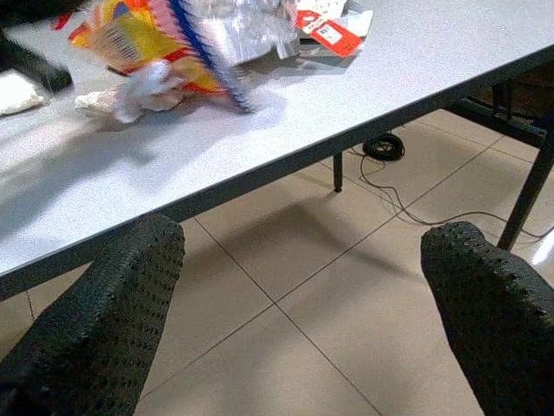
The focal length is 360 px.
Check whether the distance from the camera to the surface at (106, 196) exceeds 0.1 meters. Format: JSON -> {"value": true}
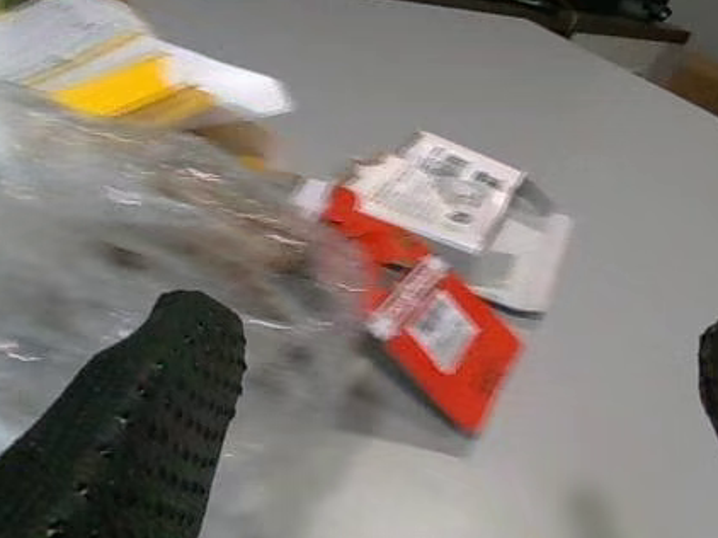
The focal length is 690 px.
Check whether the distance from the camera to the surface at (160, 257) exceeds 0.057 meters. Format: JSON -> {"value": true}
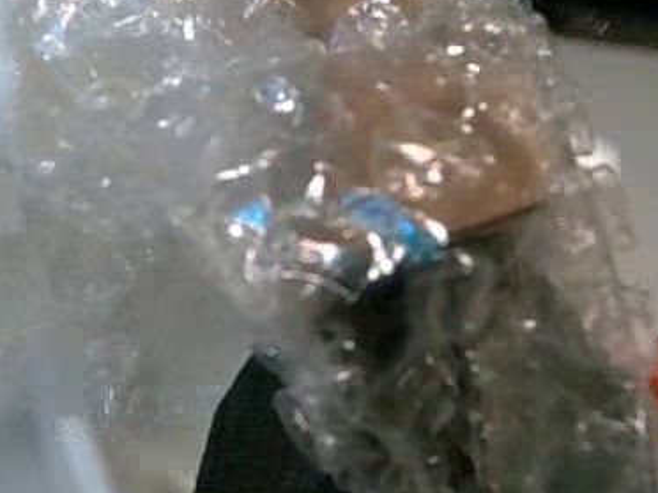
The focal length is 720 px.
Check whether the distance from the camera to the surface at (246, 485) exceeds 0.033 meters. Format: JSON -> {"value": true}
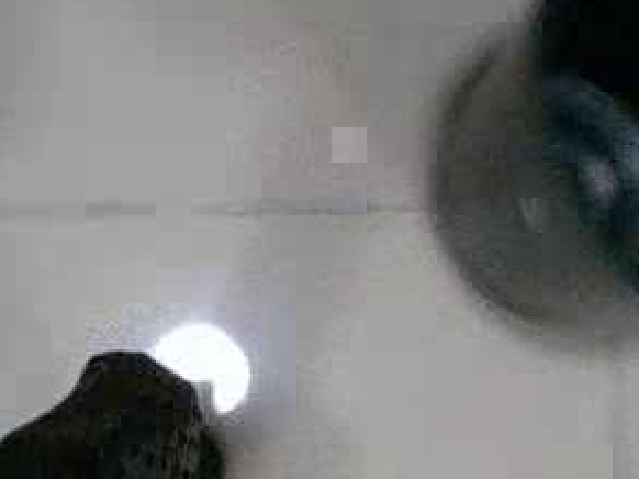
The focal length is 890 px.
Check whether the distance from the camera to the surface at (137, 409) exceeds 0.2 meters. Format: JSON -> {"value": false}
